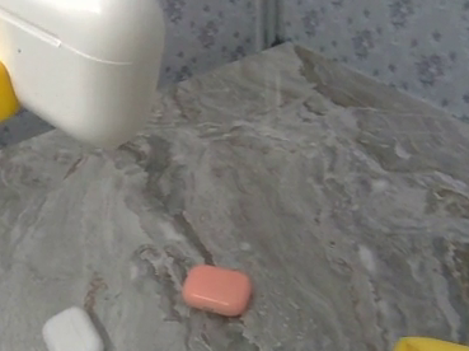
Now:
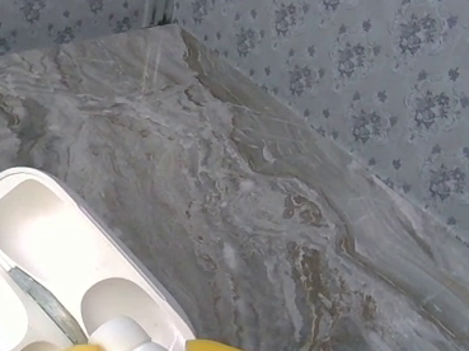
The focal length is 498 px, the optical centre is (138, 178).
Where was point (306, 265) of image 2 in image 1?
[459, 260]
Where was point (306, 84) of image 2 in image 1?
[438, 72]
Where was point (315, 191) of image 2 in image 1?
[463, 182]
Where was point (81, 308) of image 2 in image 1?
moved
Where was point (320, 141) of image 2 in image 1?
[464, 129]
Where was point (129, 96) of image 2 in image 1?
[247, 117]
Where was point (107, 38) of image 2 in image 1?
[221, 69]
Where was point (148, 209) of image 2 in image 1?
[274, 220]
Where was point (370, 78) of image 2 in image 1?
out of view
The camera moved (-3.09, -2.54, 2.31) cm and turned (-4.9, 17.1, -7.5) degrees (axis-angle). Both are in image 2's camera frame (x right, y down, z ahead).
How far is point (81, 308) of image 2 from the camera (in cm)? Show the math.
In image 1: it moved, so can't triangulate
Estimated depth ~ 10.2 cm
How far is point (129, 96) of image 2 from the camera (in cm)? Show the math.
In image 1: (247, 117)
Lens distortion: small
With the camera's turn undone = (247, 117) rotated by (4.9, -17.1, 7.5) degrees = (107, 80)
Disparity in x = 107 - 129 = -22 px
Pixels from centre = 107 - 138 = -31 px
Depth = (focal length * move right - pixels from centre * move ahead) / disparity = (498 * (-3.09) - (-31) * 2.31) / (-22) = (-1538.82 - (-71.61)) / (-22) = -1467.21 / (-22) = 66.7 cm
